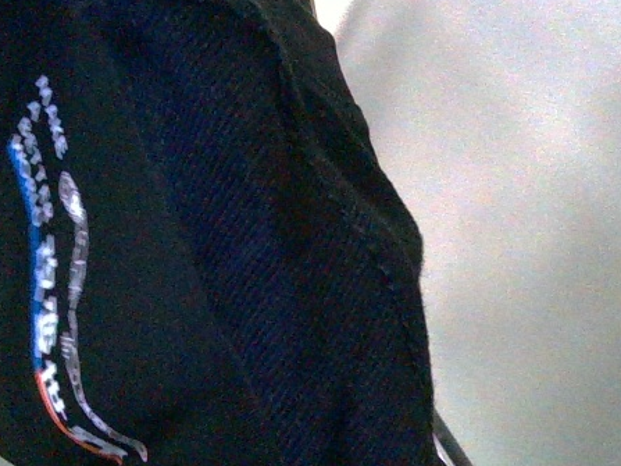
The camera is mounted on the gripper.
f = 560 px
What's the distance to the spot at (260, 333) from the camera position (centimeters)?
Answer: roughly 6.5 cm
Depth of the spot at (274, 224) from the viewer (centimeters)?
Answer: roughly 6.5 cm
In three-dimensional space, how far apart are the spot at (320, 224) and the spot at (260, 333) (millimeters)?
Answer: roughly 15 mm
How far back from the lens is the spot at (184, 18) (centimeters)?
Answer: roughly 6.6 cm
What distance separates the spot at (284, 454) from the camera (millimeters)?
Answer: roughly 64 mm
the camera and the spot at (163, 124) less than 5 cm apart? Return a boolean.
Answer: false
